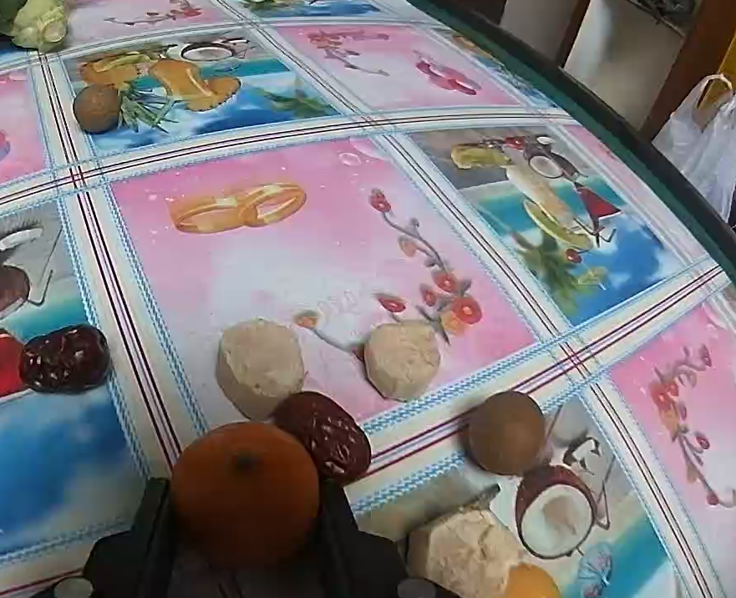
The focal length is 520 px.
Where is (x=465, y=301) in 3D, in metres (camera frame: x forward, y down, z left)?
(0.183, 0.001, -0.035)

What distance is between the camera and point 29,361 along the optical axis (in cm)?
11.1

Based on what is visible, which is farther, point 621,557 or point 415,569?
point 621,557

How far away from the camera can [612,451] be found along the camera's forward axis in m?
0.159

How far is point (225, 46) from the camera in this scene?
0.281 metres

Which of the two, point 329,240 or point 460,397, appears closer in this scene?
point 460,397

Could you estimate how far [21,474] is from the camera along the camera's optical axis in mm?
104

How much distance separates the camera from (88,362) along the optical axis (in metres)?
0.117

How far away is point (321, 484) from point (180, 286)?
0.080 metres

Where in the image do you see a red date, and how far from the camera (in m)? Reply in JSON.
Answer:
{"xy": [322, 435], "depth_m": 0.119}

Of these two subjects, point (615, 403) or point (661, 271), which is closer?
point (615, 403)

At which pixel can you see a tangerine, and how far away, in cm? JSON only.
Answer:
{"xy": [247, 494], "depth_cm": 9.4}

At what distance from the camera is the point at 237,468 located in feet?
0.313

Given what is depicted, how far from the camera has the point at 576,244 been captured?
229mm

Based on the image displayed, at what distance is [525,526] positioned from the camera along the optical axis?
13.4 centimetres

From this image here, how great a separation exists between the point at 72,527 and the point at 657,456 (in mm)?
191

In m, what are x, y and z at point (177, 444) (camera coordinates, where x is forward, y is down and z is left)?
(0.122, 0.038, 0.048)

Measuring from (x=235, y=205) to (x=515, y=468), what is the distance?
131 mm

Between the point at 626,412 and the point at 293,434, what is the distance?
12.8cm

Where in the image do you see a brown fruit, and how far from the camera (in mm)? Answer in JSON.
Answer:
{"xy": [506, 433], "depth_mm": 130}
